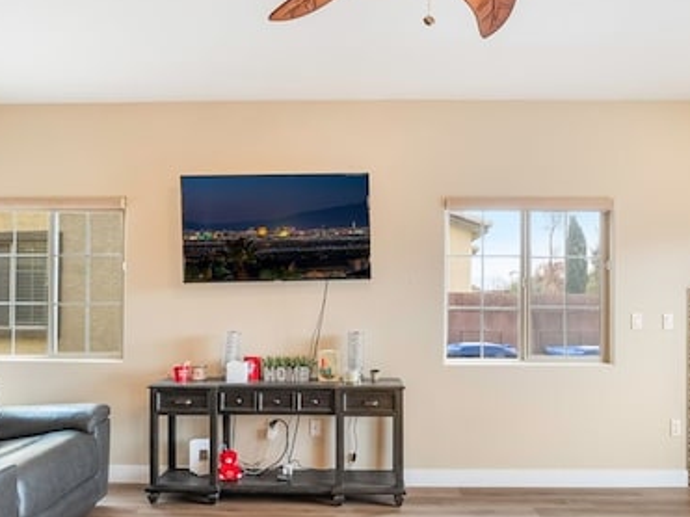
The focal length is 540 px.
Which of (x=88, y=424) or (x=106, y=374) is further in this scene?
(x=106, y=374)

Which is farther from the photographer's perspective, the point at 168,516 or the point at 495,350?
the point at 495,350

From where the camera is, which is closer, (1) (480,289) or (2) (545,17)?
(2) (545,17)

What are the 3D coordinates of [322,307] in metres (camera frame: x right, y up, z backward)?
(-0.15, -0.36, -3.80)

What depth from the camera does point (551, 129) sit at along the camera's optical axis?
3.85m

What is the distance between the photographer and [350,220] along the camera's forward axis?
12.2 ft

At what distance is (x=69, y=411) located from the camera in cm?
323

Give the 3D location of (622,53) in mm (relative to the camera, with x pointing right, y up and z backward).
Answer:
(1597, 1173, -3122)

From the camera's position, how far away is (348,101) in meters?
3.91

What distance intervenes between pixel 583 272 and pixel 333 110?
2.15 m

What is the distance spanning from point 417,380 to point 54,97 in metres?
3.22

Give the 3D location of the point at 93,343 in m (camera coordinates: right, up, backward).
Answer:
(-1.84, -0.63, -3.96)

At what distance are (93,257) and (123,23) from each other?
178 cm

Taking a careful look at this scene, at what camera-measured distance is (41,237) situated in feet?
13.2

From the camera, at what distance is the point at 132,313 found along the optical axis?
387cm

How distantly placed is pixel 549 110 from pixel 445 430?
2.39m

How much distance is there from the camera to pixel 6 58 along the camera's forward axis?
332cm

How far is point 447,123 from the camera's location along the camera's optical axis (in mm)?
3875

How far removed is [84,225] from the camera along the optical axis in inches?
158

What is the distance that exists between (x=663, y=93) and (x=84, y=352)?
14.8 feet

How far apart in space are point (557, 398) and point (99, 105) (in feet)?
12.8
